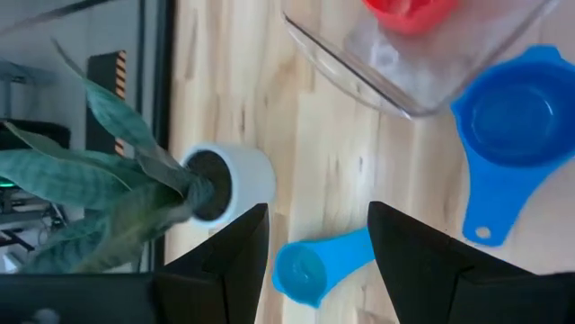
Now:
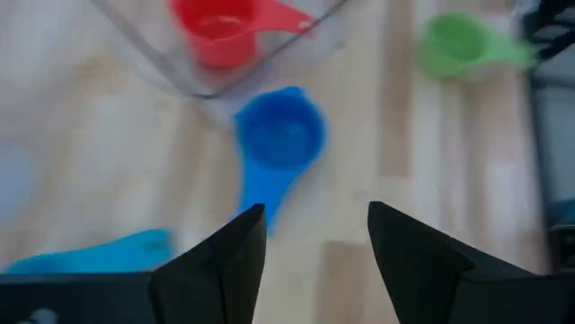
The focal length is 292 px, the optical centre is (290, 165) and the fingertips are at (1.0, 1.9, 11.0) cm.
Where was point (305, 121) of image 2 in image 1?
[561, 91]
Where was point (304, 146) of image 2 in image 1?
[556, 129]
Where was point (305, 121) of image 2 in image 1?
[559, 91]
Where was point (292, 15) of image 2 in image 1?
out of view
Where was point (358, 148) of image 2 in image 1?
out of view
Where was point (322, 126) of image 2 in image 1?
out of view
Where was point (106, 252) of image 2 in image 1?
[342, 247]
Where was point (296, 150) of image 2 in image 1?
[544, 135]
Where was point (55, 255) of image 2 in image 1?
[304, 244]
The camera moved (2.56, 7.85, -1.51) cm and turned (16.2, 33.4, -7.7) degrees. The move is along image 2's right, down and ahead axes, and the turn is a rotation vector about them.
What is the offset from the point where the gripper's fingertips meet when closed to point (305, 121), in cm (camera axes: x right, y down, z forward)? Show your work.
Match in image 1: (561, 91)
Lens distortion: small
Without the rotation = (561, 91) rotated by (-16.2, -33.4, 7.7) degrees = (337, 202)
Disparity in y = 202 − 121 = 81 px
Pixels from centre = 202 − 165 = 37 px
Depth = (focal length × move down − pixels from centre × move ahead) / disparity = (292 × 7.85 − 37 × (-1.51)) / 81 = (2292.2 − (-55.87)) / 81 = 2348.07 / 81 = 29.0 cm
Right of the camera = (x − centre x) × depth / focal length = (305 − 290) × 29.0 / 292 = 1.5 cm
Down from the camera = (y − centre y) × depth / focal length = (121 − 165) × 29.0 / 292 = -4.4 cm
From the fingertips = (right, down, depth) − fingertips = (1.5, -4.4, 29.0) − (1.0, 1.9, 11.0) = (0.5, -6.3, 18.0) cm
Would the fingertips close on that exact spot? no
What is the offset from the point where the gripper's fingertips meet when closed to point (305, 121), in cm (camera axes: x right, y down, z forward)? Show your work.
Match in image 1: (559, 91)
Lens distortion: small
Without the rotation = (559, 91) rotated by (-16.2, -33.4, 7.7) degrees = (336, 202)
Disparity in y = 202 − 121 = 81 px
Pixels from centre = 202 − 165 = 37 px
Depth = (focal length × move down − pixels from centre × move ahead) / disparity = (292 × 7.85 − 37 × (-1.51)) / 81 = (2292.2 − (-55.87)) / 81 = 2348.07 / 81 = 29.0 cm
Right of the camera = (x − centre x) × depth / focal length = (305 − 290) × 29.0 / 292 = 1.5 cm
Down from the camera = (y − centre y) × depth / focal length = (121 − 165) × 29.0 / 292 = -4.4 cm
From the fingertips = (right, down, depth) − fingertips = (1.5, -4.4, 29.0) − (1.0, 1.9, 11.0) = (0.5, -6.3, 18.0) cm
Would the fingertips close on that exact spot? no
